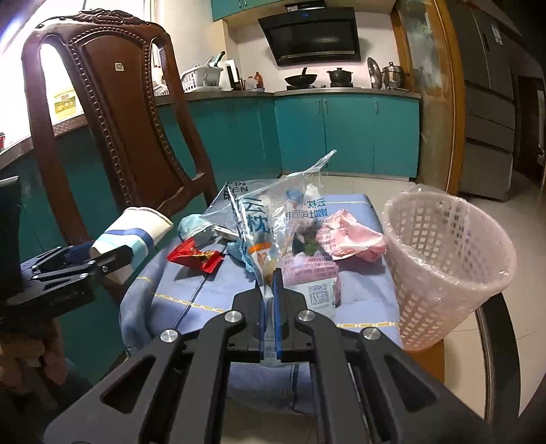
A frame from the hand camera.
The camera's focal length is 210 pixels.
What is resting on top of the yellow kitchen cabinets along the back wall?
The cabinets along the back wall are teal green, not yellow, and a pan and pots are among the things on the counter above them.
checking depth order, pixel x=299, y=387 or the red wrapper @ x=195, y=258 nearer the camera?
Pixel x=299, y=387.
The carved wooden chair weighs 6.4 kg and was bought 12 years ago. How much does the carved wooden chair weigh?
The carved wooden chair weighs 6.4 kg.
I want the one farther from the camera, pixel x=202, y=262 or pixel x=346, y=101.
Pixel x=346, y=101.
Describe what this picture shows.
A gripper holds a crinkled, shiny wrapper over a blue cloth-covered surface scattered with other wrappers, with a carved wooden chair, a pale basket and a kitchen around it.
Is it the pink lined waste basket @ x=444, y=260 or the dark wooden chair @ x=113, y=112 that's closer to the camera?
The dark wooden chair.
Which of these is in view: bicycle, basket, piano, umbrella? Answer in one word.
Basket
